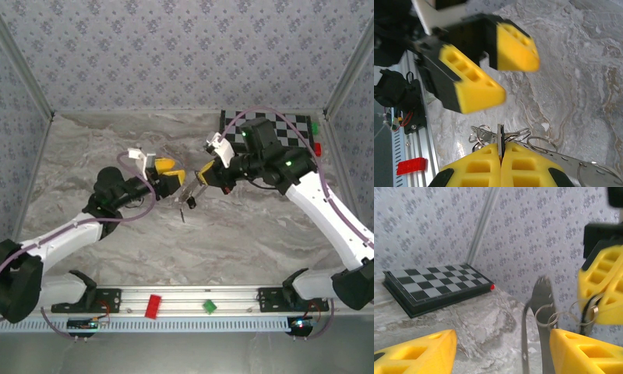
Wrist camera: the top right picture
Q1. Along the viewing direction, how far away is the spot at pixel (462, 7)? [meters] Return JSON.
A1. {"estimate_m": 0.163}

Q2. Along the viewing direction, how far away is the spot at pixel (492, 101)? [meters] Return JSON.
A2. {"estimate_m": 0.122}

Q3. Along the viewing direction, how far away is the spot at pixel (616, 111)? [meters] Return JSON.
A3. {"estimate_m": 0.355}

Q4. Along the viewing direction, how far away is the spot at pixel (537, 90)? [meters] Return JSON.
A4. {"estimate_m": 0.428}

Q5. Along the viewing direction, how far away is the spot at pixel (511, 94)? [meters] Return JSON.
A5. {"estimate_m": 0.442}

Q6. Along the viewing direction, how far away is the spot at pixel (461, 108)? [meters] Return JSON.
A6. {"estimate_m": 0.125}

